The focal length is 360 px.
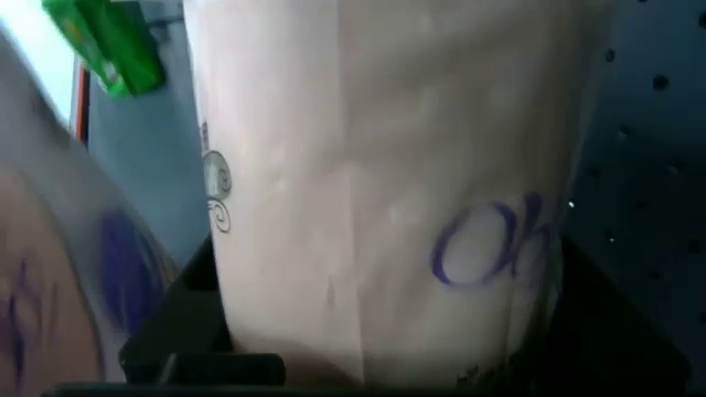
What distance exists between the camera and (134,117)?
15.48 inches

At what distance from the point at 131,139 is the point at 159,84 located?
0.326 feet

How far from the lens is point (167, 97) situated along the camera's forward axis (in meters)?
0.420

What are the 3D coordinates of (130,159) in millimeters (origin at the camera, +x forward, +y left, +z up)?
(351, 207, 36)

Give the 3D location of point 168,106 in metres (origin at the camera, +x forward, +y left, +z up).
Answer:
(0.408, 0.200, 0.101)

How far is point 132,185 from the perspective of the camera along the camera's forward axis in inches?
12.94

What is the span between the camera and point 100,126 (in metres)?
0.382

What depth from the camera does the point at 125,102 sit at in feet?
1.351

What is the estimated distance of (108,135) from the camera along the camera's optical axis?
374mm

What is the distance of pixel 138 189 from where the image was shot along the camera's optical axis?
0.327 metres

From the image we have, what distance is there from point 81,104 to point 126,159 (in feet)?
0.427

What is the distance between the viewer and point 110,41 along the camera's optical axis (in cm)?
38.4

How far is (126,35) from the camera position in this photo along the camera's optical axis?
0.388 m

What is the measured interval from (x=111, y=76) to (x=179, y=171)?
16.7cm

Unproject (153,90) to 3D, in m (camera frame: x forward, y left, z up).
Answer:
(0.428, 0.226, 0.124)
